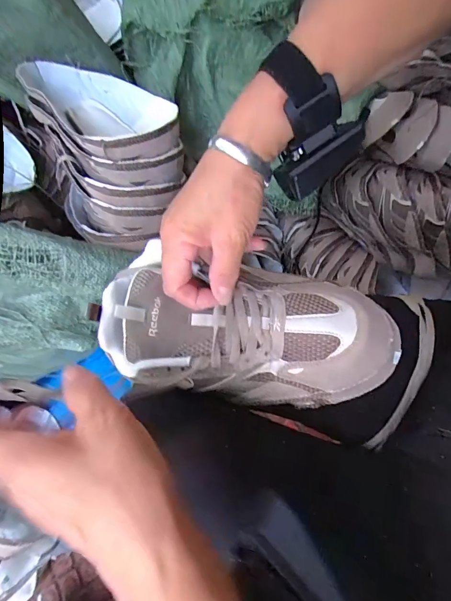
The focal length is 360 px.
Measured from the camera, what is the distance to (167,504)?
0.163m

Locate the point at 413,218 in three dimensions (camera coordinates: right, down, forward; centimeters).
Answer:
(31.3, -13.6, 59.4)

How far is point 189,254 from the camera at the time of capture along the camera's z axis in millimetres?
259

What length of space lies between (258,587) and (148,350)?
0.564 feet

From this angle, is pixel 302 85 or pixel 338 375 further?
pixel 338 375

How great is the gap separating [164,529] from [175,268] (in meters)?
0.163

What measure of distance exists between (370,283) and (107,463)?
0.637 meters

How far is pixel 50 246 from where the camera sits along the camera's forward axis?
1.466ft

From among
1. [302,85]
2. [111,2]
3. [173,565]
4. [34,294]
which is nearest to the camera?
[173,565]

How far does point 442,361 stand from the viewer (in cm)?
30.8

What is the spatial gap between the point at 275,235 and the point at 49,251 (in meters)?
0.434

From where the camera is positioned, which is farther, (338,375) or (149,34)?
(149,34)

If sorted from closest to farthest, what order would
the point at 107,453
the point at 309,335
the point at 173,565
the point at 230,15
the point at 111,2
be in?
1. the point at 173,565
2. the point at 107,453
3. the point at 309,335
4. the point at 230,15
5. the point at 111,2

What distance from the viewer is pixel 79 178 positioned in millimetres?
491

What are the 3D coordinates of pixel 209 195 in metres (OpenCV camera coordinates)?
(-0.011, -0.070, 0.238)

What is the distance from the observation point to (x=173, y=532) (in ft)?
0.511

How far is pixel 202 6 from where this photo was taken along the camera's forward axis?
61.7cm

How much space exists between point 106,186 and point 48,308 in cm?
18.5

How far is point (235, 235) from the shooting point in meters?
0.246

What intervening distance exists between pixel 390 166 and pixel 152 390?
0.583m

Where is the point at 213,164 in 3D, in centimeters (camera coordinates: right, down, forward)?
(-0.8, -9.0, 23.7)

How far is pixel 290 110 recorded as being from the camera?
0.224m

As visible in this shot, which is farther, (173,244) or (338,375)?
(338,375)
